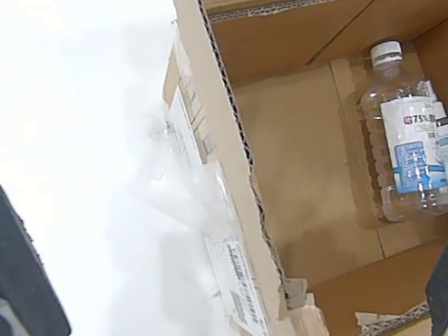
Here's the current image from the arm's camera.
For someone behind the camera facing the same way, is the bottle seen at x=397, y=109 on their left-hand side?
No.

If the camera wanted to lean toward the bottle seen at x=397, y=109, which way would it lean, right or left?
Right.

